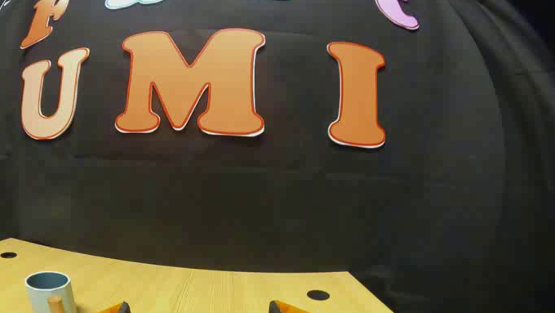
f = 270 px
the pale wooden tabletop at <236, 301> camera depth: 17.5 inches
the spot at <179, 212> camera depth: 22.8 inches
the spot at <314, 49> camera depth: 23.6 inches
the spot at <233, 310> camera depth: 15.9 inches
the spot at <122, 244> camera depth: 22.1 inches
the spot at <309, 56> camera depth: 23.6 inches
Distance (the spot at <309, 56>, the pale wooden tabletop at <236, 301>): 25.0 inches
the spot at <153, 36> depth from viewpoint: 22.2 inches
